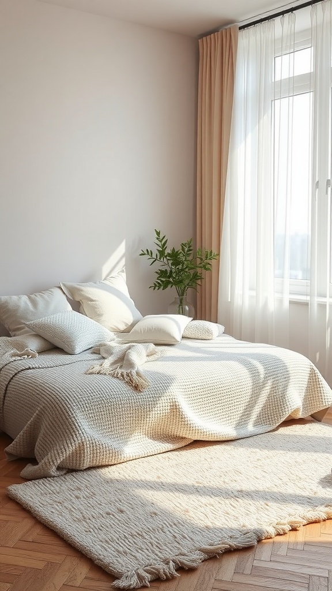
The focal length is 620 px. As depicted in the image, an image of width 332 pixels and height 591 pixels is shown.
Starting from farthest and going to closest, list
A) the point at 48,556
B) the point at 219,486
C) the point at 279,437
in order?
1. the point at 279,437
2. the point at 219,486
3. the point at 48,556

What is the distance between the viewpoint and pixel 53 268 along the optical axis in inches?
174

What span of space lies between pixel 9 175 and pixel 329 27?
2.32 m

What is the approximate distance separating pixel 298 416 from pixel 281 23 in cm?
270

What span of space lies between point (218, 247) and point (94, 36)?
1.82 m

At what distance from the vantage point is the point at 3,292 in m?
4.20

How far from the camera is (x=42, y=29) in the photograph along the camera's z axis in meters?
4.22

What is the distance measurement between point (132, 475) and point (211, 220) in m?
2.66

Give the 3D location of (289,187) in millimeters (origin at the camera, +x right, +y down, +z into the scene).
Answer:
(865, -756, 4336)

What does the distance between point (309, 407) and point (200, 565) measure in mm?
1702

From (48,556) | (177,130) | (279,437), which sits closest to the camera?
(48,556)

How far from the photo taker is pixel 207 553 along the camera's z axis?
2168 mm

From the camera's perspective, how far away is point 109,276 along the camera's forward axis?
462 cm

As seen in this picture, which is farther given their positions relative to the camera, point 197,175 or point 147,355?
point 197,175

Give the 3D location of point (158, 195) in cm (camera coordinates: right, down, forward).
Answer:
(-6, -80, 495)

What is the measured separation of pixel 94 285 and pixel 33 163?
943 mm

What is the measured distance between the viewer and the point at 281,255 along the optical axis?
14.6 ft

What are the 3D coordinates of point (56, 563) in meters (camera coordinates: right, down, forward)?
(-0.38, 0.92, 2.12)

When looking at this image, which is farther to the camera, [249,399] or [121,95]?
[121,95]

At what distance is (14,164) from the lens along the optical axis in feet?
13.7

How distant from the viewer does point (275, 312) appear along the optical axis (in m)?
4.50

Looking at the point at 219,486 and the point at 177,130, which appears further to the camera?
the point at 177,130

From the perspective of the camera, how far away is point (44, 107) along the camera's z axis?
4.29m
